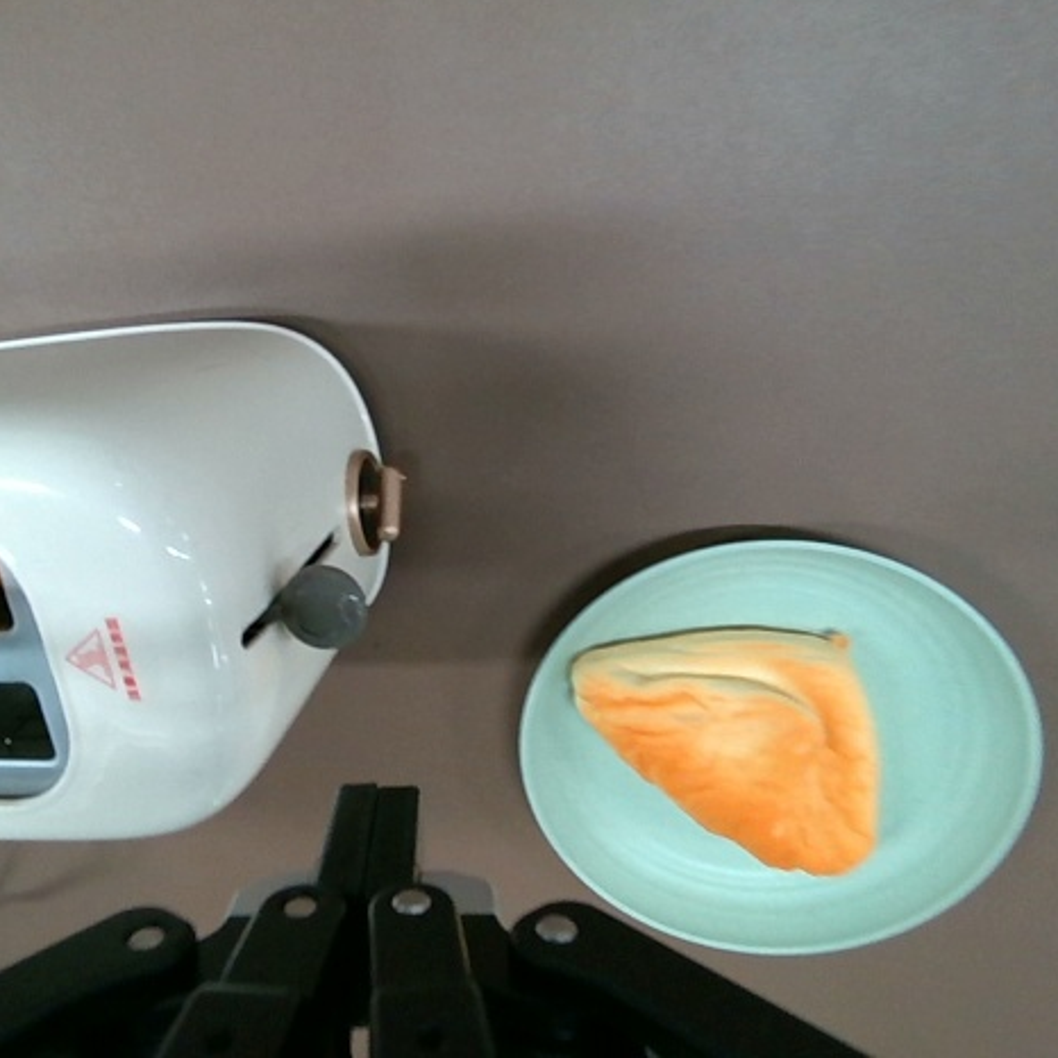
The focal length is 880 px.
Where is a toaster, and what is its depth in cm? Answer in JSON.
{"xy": [175, 491], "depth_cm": 22.5}
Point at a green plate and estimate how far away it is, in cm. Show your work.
Position in the image: (954, 704)
Endpoints: (521, 746), (1040, 746)
Size in pixels = 1040 - 521 = 519 px
Real size ≈ 20.2 cm
Depth = focal length * real size / size in pixels = 880 * 20.2 / 519 = 34.3 cm
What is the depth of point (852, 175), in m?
0.297
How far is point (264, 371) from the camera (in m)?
0.302
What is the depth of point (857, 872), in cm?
37.7
